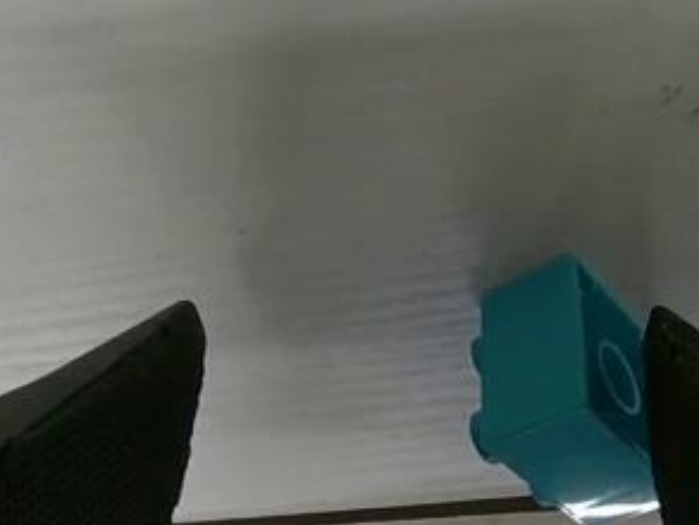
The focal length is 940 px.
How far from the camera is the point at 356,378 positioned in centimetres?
18.2

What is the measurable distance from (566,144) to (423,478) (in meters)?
0.095

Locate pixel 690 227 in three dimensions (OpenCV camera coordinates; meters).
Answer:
(0.056, -0.006, 0.147)

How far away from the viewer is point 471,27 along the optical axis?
0.415 feet

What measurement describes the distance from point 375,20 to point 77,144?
2.05 inches

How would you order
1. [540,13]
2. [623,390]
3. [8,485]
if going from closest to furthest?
[8,485]
[540,13]
[623,390]

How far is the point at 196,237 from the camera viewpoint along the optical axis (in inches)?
6.30

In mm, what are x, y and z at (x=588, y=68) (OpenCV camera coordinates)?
(34, -28, 129)

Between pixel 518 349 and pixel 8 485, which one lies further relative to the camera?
pixel 518 349

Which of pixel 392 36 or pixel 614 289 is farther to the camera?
pixel 614 289

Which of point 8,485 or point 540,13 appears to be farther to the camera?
point 540,13

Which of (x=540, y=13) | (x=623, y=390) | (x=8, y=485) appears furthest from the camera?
(x=623, y=390)

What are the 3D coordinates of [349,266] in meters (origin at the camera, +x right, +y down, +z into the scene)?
(0.000, 0.001, 0.161)

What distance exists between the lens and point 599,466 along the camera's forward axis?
0.471ft

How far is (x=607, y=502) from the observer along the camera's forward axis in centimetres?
15.1

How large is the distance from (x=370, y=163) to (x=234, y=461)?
89 millimetres

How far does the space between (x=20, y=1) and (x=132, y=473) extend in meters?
0.065

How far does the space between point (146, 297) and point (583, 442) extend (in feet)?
0.265

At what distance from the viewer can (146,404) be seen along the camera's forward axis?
12.8 centimetres

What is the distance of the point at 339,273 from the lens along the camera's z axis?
0.163 m

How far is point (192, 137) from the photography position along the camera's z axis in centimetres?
14.5

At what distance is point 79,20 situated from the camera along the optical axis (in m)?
0.133

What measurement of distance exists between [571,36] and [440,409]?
0.087 meters
